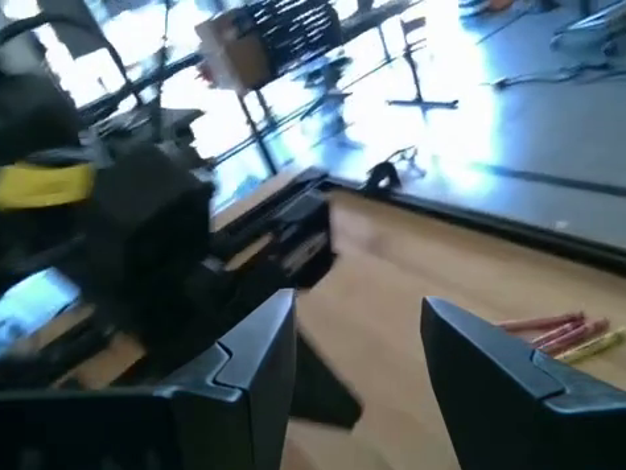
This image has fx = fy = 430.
Does the red crayon @ (534, 324) appear on the right-hand side relative to the gripper? Yes or no?
Answer: Yes.
what correction lines the end effector up with the yellow crayon @ (613, 338)? horizontal and vertical
Round it.
Answer: Roughly 23cm to the right and 15cm down.
What's the remaining forward stroke to the yellow crayon @ (613, 338)? Round it.
Answer: The yellow crayon @ (613, 338) is 21cm ahead.
If the end effector travels 10cm straight along where it's pointed, does it stop short of the red crayon @ (534, 324)? Yes or no?
Answer: Yes.
which way in the cam pic up or down so the jaws face the red crayon @ (534, 324)
Answer: The answer is down.
